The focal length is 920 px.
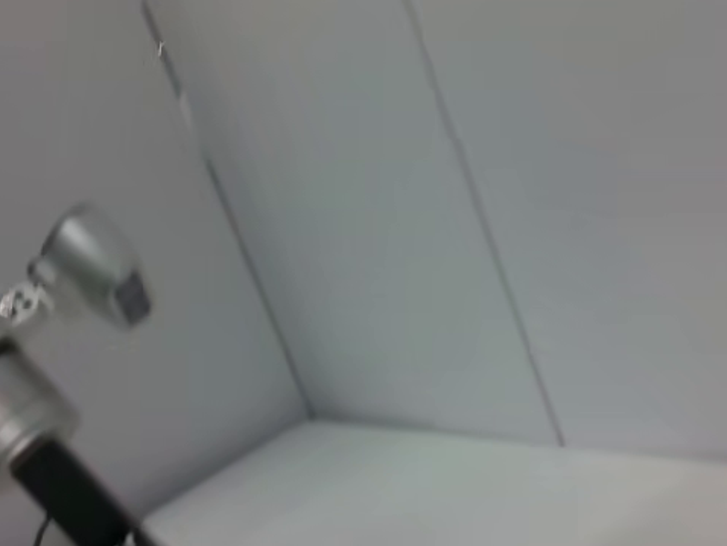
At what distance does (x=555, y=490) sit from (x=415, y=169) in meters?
0.246

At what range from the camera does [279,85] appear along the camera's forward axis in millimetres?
775

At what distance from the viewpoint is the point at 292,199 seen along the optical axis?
84.1cm

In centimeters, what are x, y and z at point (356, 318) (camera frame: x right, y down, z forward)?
(-0.6, 4.2, 84.2)

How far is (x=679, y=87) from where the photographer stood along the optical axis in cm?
47.6

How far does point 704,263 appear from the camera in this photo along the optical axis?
1.676 ft

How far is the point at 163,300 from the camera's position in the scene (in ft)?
3.046

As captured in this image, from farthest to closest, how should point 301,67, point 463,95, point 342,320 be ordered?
point 342,320 > point 301,67 > point 463,95

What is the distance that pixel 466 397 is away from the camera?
0.754 metres

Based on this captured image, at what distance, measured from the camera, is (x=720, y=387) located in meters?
0.541

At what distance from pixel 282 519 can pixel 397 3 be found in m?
0.421

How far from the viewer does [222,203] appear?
95.3 centimetres

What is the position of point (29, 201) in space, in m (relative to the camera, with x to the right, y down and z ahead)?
(-0.311, -0.066, 0.862)

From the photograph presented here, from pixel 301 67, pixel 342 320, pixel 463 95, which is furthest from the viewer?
pixel 342 320

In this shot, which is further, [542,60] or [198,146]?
[198,146]

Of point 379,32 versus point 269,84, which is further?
point 269,84

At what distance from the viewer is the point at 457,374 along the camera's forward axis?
29.50 inches

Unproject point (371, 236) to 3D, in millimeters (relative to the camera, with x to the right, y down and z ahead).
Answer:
(7, -30, 761)

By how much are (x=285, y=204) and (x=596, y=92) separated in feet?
1.298

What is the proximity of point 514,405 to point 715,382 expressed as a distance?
0.188m

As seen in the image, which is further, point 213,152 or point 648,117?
point 213,152

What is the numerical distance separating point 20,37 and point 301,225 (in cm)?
31.0

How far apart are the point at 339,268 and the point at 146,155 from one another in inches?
9.46
